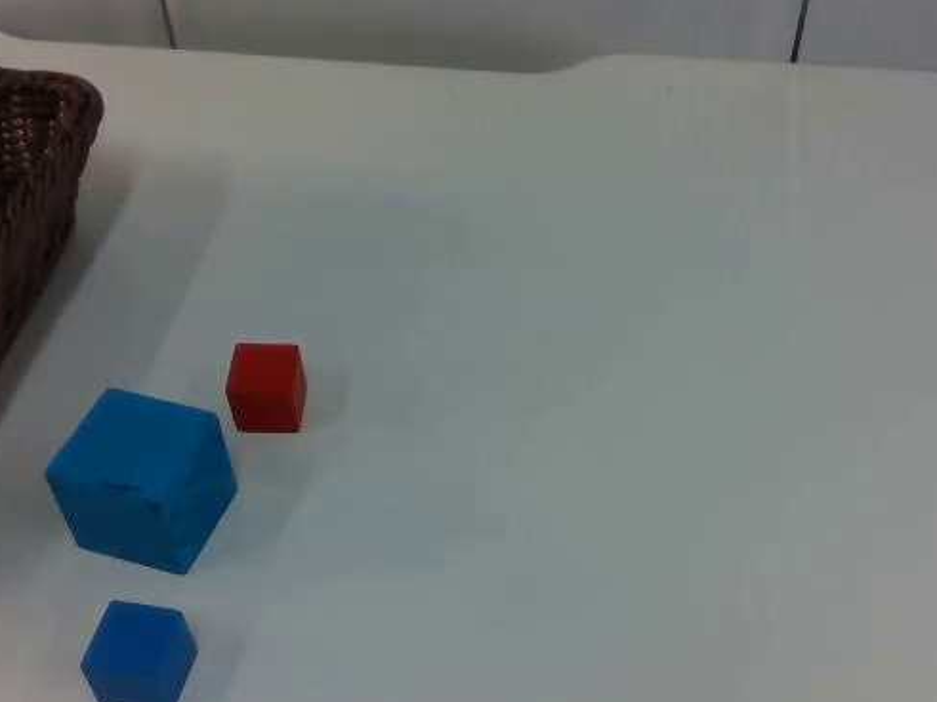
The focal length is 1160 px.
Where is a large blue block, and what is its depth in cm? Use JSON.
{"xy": [144, 481], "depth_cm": 45.4}
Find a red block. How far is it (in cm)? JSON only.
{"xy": [268, 386], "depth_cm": 52.0}
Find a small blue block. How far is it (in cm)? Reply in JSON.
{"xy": [138, 655], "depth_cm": 42.8}
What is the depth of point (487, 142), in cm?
69.6
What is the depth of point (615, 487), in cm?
51.9
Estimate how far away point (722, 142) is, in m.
0.699
